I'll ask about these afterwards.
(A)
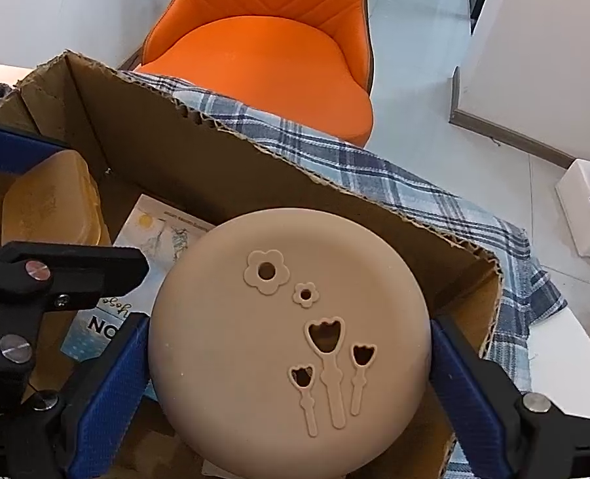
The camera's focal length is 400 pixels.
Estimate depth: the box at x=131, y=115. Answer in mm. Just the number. 160
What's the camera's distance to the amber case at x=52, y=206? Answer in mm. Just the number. 124
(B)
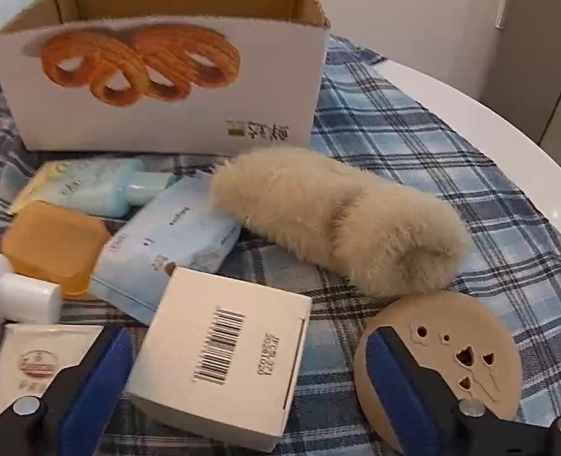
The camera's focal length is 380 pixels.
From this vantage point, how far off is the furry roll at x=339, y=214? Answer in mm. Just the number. 156
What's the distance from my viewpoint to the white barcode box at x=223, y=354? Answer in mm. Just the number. 110
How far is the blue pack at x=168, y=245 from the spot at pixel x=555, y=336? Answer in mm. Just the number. 210
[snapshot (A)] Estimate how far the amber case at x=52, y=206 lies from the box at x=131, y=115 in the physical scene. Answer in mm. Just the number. 58
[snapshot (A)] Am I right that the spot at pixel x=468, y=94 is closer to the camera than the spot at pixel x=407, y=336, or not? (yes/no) no
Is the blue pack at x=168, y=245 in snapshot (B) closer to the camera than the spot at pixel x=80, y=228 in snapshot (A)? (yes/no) no
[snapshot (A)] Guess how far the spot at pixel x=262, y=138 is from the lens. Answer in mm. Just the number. 255
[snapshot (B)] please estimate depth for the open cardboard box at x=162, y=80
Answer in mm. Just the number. 191
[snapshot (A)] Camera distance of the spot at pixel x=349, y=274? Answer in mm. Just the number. 110
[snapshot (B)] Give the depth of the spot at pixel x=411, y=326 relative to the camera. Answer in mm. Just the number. 149
